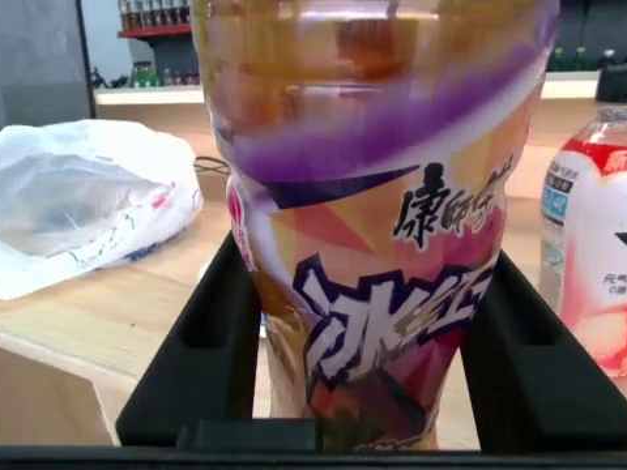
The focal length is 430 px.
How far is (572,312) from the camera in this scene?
246 mm

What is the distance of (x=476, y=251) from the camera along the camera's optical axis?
7.8 cm

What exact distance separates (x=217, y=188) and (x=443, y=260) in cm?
73.6

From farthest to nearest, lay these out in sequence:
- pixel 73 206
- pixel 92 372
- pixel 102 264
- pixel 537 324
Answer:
pixel 73 206 → pixel 102 264 → pixel 92 372 → pixel 537 324

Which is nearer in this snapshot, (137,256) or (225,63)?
(225,63)

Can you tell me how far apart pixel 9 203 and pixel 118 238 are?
22.8cm

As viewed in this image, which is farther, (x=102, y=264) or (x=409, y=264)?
(x=102, y=264)

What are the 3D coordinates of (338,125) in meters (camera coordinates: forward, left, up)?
(0.061, -0.004, 0.016)

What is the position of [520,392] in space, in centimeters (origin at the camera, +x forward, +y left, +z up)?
(7.0, -3.5, -2.7)

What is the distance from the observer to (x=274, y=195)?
71 millimetres

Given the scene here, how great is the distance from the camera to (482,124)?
0.206 feet

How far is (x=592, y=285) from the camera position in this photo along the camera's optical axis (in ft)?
0.761

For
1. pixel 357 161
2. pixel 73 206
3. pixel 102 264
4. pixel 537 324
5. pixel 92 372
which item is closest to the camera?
pixel 357 161

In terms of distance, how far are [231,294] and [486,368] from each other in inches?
2.21

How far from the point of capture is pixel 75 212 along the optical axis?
0.664 m

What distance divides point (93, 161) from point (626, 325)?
0.678m

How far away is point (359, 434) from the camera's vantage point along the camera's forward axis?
0.321 feet

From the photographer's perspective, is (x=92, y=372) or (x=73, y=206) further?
(x=73, y=206)

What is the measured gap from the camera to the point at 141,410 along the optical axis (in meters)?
0.068

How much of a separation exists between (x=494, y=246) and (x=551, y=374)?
2.5cm

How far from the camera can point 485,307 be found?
0.089m

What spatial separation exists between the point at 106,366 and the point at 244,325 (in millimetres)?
331

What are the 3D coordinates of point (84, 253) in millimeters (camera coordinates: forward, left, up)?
(508, 272, -23)
